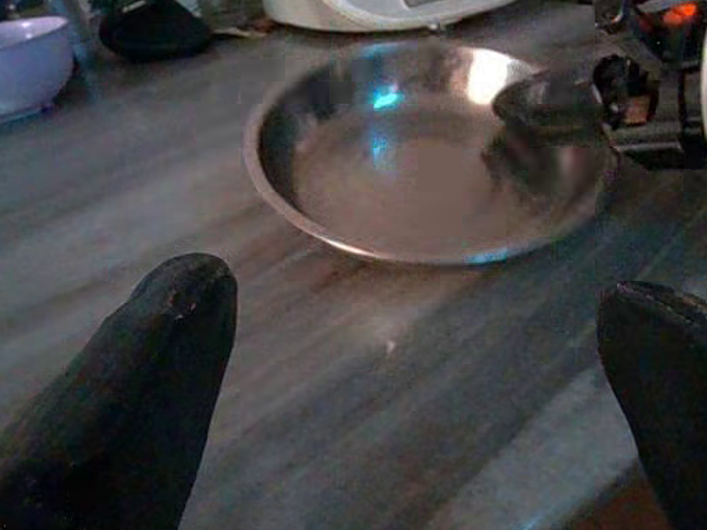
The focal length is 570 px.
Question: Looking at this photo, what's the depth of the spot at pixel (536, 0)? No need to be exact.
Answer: ~21 in

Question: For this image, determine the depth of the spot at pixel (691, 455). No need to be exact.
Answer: ~3 in

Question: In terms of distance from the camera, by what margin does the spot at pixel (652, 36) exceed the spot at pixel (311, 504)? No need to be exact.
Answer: ~2 in

